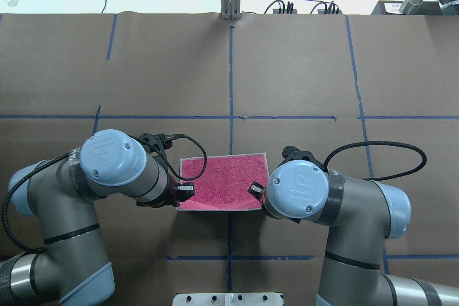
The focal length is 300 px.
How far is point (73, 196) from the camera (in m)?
0.418
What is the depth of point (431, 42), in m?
0.998
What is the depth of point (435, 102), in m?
0.925
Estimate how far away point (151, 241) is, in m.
0.766
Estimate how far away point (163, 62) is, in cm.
97.2
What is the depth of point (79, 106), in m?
0.902
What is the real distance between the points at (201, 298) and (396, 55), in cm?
94.6
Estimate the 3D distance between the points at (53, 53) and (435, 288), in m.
1.167
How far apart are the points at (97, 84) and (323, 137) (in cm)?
71.7
